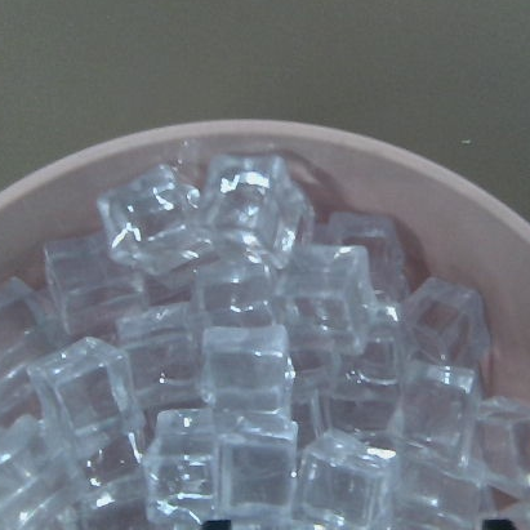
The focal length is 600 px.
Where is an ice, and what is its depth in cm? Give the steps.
Position in the image: (517, 433)
Endpoints: (512, 400), (528, 496)
Size in pixels = √((528 - 512)² + (496 - 400)²) = 97 px
True size ≈ 2.8 cm
Depth = focal length × true size / size in pixels = 600 × 2.8 / 97 = 17.3 cm
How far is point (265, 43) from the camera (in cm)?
24.0
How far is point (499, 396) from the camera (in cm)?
18.2
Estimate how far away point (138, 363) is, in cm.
16.8
